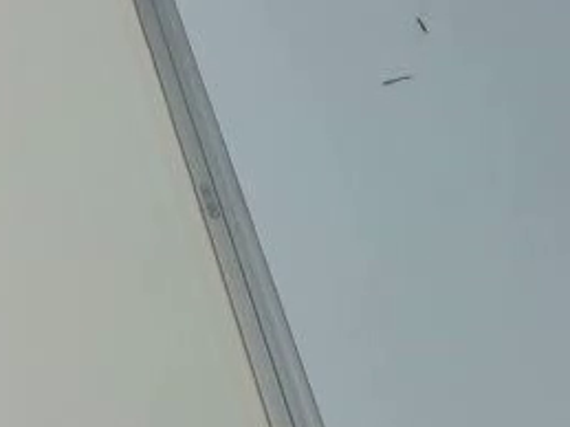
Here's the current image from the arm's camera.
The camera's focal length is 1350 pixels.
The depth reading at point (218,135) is 582 mm.
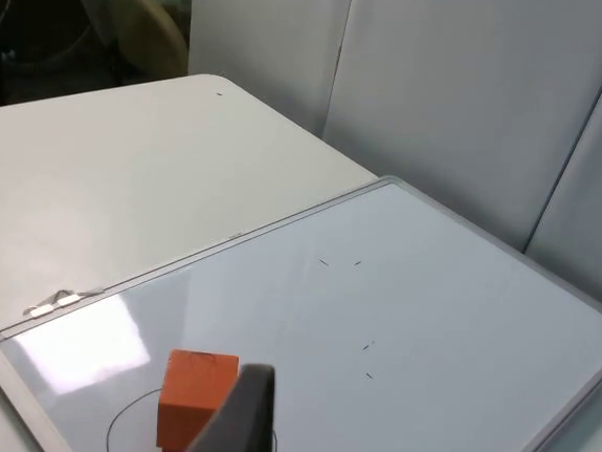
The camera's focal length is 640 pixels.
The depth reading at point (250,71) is 1163 mm.
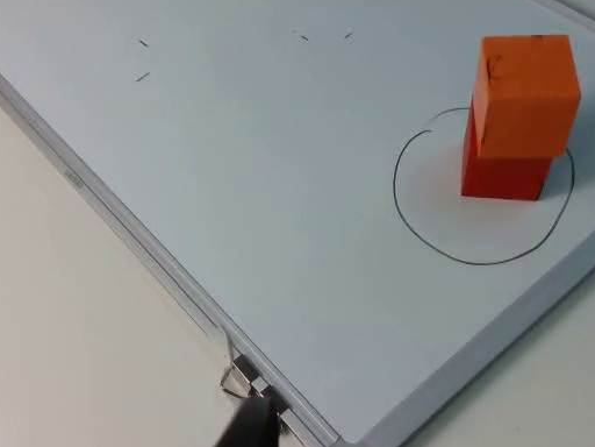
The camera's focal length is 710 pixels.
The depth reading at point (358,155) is 509 mm.
